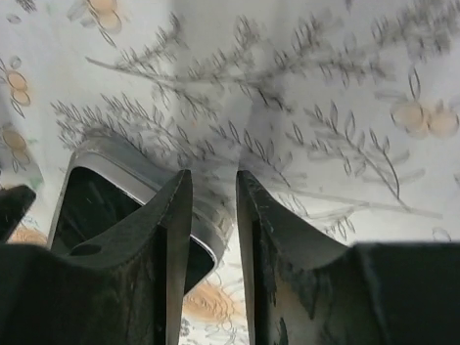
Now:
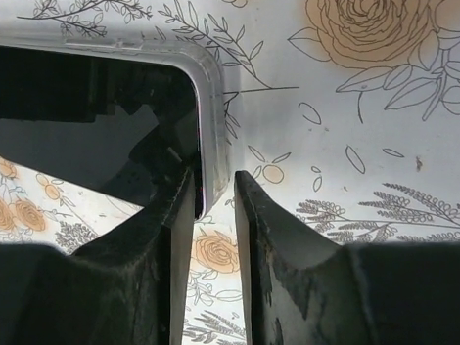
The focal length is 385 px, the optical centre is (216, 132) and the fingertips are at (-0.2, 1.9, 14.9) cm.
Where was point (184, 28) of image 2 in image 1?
[331, 135]
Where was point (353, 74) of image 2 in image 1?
out of view
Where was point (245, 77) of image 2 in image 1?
[383, 194]
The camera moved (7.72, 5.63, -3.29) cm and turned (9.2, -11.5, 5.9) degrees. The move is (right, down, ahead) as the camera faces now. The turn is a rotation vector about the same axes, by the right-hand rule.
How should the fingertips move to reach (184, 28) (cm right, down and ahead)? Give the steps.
In image 1: (331, 135)
Lens distortion: small
With the camera's turn undone = (331, 135) rotated by (-9.2, 11.5, -5.9) degrees = (427, 183)
Shift in x = 427 - 184 = 243 px
Pixels from centre = 427 - 216 = 211 px
Depth = (focal length × move right - pixels from centre × move ahead) / shift = (385 × 7.72 - 211 × (-3.29)) / 243 = (2972.2 - (-694.19)) / 243 = 3666.39 / 243 = 15.1 cm
Right of the camera = (x - centre x) × depth / focal length = (184 - 216) × 15.1 / 385 = -1.3 cm
Down from the camera = (y - centre y) × depth / focal length = (28 - 132) × 15.1 / 385 = -4.1 cm
Offset = (right, down, depth) - fingertips = (-1.3, -4.1, 15.1) - (-0.2, 1.9, 14.9) = (-1.1, -6.0, 0.2) cm
Between the fingers? no
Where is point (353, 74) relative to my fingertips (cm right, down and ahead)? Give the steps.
In image 1: out of view, so can't triangulate
Depth by eye ≈ 13.1 cm
Right of the camera = (x - centre x) × depth / focal length = (353 - 216) × 13.1 / 385 = 4.7 cm
Down from the camera = (y - centre y) × depth / focal length = (74 - 132) × 13.1 / 385 = -2.0 cm
Offset = (right, down, depth) - fingertips = (4.7, -2.0, 13.1) - (-0.2, 1.9, 14.9) = (4.9, -3.9, -1.8) cm
Between the fingers? no
